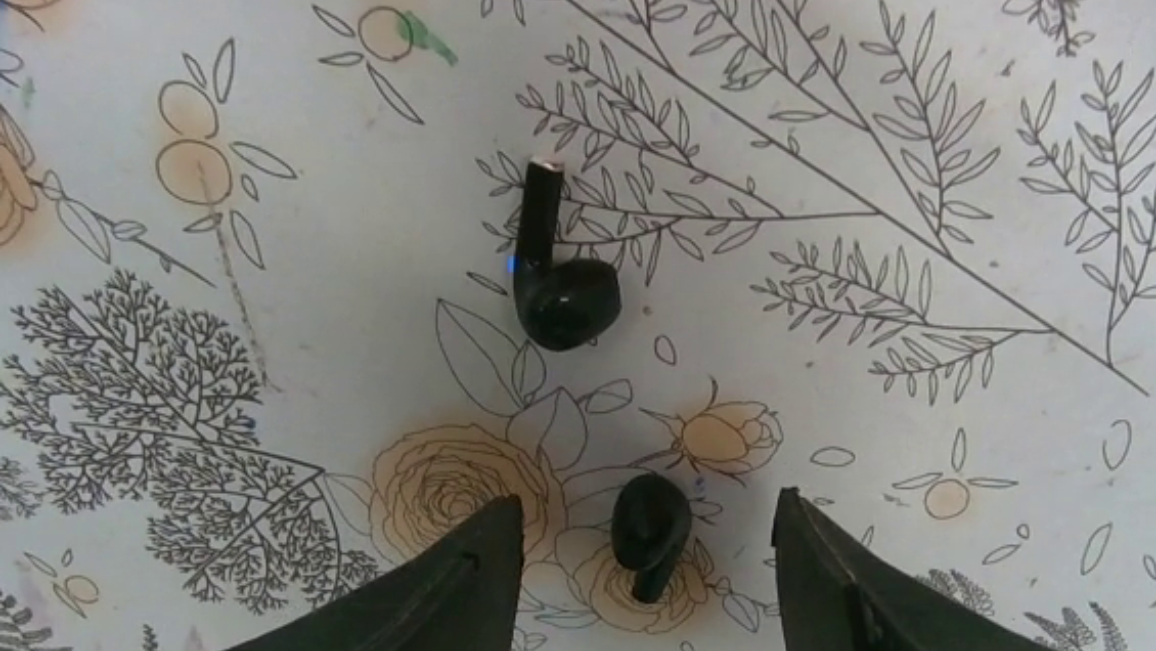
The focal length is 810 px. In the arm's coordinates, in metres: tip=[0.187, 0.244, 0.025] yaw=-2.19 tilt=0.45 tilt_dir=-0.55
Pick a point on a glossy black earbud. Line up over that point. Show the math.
Glossy black earbud: pixel (651, 510)
Where the gripper would land: (650, 489)
Offset right in the image ≈ 0.001 m
Offset up in the image ≈ -0.004 m
Image right, in the arm's axes = (cos(yaw), sin(yaw)) = (cos(-2.19), sin(-2.19)) = (-0.580, -0.814)
Image up, in the arm's axes = (-sin(yaw), cos(yaw)) = (0.814, -0.580)
Move = offset right * image right + offset up * image up = 0.001 * (-0.580, -0.814) + (-0.004) * (0.814, -0.580) = (-0.004, 0.002) m
Target = tip + move = (0.187, 0.244) + (-0.004, 0.002) = (0.183, 0.246) m
Length of the move = sqrt((-0.004)^2 + 0.002^2) = 0.004 m
Lined up to begin with (within 0.02 m)? 0.004 < 0.02, so yes
